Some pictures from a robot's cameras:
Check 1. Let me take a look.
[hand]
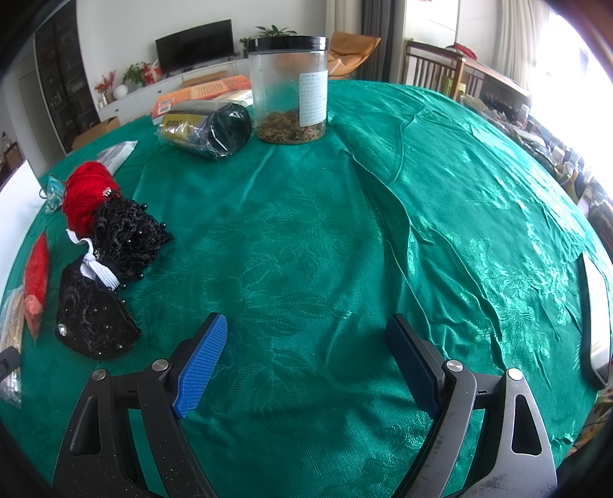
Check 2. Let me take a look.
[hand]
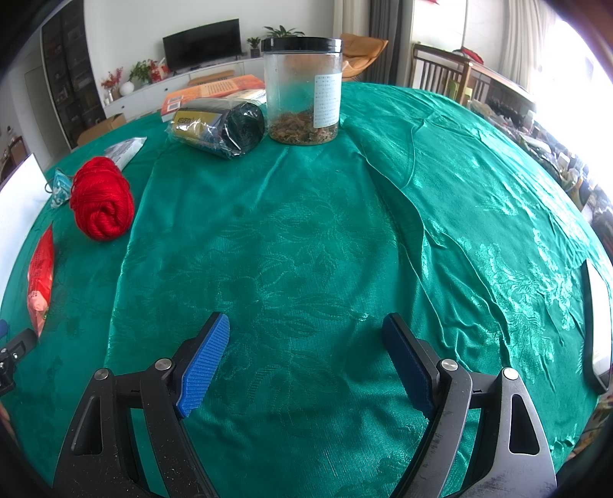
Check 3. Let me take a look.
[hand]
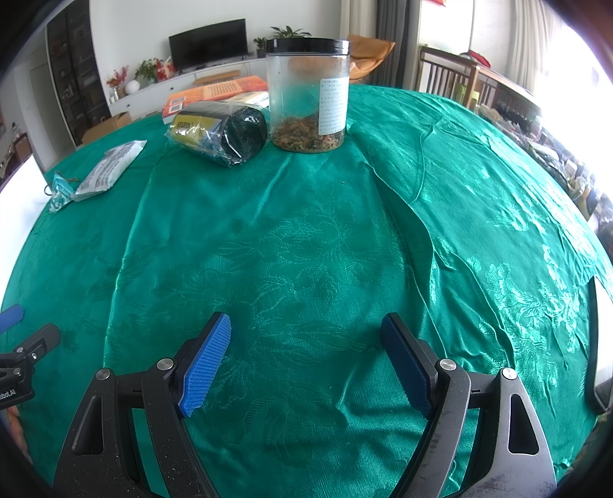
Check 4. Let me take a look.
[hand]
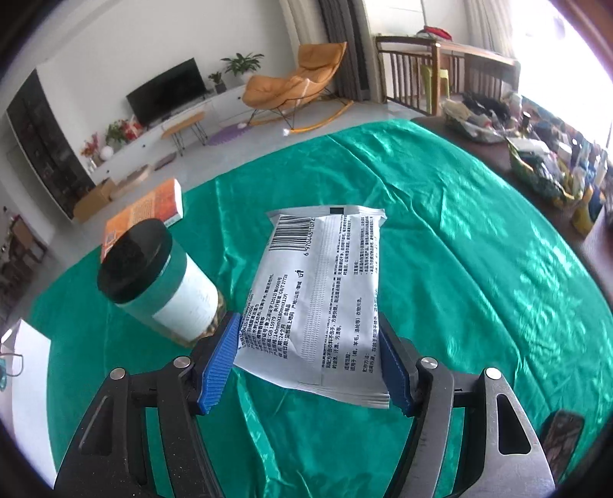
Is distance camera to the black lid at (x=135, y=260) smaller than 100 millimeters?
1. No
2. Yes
1
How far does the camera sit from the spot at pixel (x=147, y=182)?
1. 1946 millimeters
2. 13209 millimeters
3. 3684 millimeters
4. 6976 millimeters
1
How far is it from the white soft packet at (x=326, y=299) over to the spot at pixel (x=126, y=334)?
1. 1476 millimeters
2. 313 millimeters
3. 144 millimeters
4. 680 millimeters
2
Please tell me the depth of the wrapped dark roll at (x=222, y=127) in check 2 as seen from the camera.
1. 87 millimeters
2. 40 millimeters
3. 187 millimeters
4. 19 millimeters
3
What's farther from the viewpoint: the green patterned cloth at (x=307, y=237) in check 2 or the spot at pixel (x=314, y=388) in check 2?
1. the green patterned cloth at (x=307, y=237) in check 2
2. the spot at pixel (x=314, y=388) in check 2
1
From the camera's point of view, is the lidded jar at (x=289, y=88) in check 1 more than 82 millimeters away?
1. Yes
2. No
1
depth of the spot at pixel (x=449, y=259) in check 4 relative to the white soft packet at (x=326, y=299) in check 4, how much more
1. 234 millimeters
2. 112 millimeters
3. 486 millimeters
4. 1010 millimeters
2
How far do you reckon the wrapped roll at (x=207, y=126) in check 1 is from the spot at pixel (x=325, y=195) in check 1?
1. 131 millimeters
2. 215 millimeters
1
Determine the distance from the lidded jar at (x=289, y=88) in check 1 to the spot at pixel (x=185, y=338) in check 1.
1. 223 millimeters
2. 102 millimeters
1
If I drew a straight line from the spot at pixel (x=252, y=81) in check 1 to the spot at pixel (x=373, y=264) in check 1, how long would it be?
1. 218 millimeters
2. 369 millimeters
1
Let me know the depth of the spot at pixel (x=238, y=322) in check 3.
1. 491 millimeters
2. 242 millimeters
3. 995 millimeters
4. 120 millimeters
4
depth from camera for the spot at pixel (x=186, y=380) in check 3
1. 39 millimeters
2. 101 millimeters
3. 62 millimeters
3
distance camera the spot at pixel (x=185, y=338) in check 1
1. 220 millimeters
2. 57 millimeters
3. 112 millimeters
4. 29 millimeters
3
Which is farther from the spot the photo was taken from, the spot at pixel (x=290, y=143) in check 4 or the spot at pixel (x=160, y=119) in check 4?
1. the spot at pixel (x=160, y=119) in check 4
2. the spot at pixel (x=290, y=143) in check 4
1
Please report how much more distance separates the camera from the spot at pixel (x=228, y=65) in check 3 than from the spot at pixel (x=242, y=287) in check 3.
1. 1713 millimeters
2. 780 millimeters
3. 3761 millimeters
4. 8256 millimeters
1
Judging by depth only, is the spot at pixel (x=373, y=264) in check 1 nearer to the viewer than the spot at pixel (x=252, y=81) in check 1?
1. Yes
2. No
1
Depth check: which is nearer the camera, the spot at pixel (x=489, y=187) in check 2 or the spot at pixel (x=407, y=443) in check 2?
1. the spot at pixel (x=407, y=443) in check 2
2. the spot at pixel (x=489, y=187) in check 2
1
